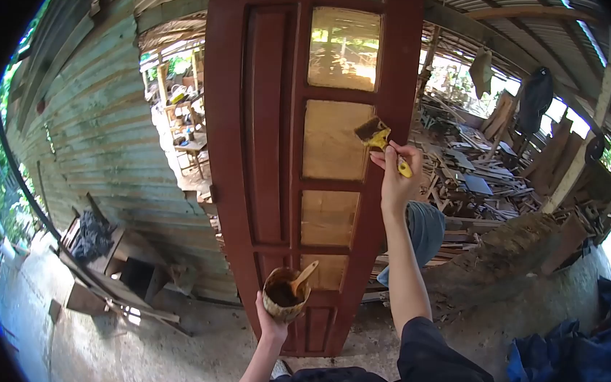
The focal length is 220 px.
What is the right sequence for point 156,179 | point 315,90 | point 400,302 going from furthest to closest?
point 156,179 > point 315,90 > point 400,302

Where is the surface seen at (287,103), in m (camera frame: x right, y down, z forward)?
(-0.047, -0.214, 0.519)

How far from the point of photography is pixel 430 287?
1.216 meters

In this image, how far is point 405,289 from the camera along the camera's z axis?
387 millimetres

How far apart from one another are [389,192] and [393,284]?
19.3cm

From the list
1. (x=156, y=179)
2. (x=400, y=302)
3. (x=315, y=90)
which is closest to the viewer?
(x=400, y=302)

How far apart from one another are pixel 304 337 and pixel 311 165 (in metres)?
1.000

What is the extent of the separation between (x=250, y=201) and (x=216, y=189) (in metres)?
0.108

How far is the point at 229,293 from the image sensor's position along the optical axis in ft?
5.176

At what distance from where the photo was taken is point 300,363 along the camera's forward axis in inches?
47.46

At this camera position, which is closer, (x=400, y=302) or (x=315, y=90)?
(x=400, y=302)

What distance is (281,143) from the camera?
0.571m

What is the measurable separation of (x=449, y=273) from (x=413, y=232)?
1.850 feet

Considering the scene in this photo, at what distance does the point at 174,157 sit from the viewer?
11.378ft

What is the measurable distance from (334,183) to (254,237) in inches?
12.62

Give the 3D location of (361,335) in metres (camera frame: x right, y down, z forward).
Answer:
(0.404, 1.075, 1.366)

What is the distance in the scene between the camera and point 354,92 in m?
0.502

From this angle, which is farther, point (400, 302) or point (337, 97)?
point (337, 97)

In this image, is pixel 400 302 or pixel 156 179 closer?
pixel 400 302

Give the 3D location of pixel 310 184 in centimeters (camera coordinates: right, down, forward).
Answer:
(1.4, -1.7, 62.6)

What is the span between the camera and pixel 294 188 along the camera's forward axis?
61.9cm

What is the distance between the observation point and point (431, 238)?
951 millimetres

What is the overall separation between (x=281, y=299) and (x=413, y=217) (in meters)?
0.706
